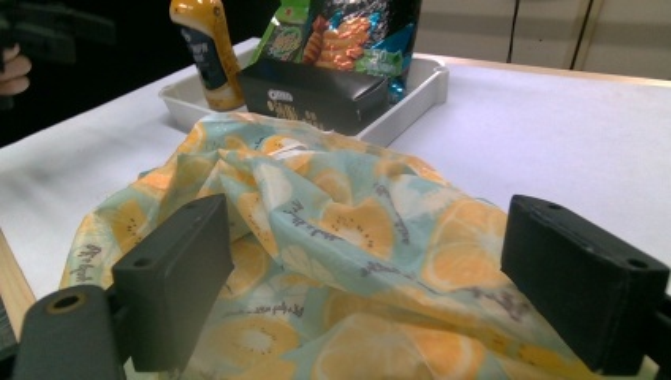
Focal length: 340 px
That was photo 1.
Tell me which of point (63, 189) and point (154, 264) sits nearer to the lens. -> Point (154, 264).
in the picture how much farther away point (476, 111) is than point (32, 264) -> 74 millimeters.
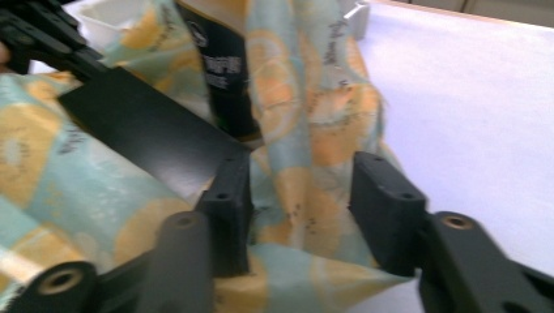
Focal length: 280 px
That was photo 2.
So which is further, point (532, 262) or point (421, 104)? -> Point (421, 104).
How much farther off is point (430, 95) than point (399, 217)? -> 180 millimeters.
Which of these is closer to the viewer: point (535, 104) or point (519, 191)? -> Point (519, 191).
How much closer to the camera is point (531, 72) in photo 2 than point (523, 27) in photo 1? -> 1024 millimeters.
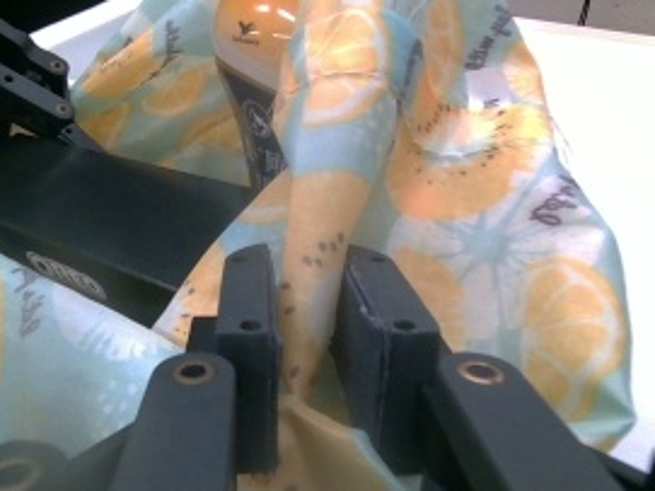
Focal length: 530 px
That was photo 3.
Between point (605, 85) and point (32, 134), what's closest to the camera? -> Point (32, 134).
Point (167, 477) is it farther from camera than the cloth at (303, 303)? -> No.
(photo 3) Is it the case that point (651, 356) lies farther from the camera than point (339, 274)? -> Yes.
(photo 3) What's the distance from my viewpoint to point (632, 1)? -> 1328 millimeters.
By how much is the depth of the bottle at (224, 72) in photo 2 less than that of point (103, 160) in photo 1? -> 242 millimeters.
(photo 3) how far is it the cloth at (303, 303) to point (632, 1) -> 1531 millimeters.
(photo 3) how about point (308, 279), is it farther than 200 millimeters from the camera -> No.
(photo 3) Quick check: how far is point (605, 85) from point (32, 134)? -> 341 millimeters.
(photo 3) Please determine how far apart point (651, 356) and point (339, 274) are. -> 166 millimeters.
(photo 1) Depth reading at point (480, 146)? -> 314 millimeters.
